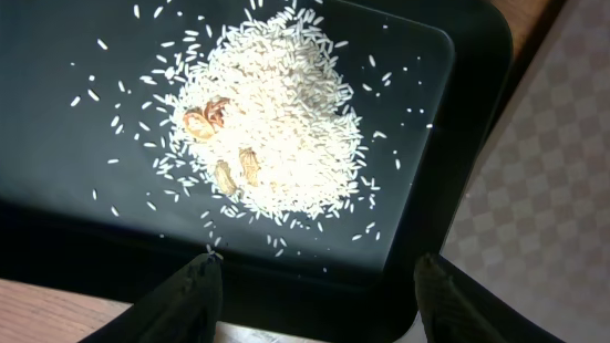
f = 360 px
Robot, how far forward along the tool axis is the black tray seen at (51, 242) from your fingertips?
87 mm.
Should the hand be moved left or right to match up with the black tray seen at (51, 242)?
Left.
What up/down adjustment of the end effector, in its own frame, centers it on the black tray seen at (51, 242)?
67 mm down.
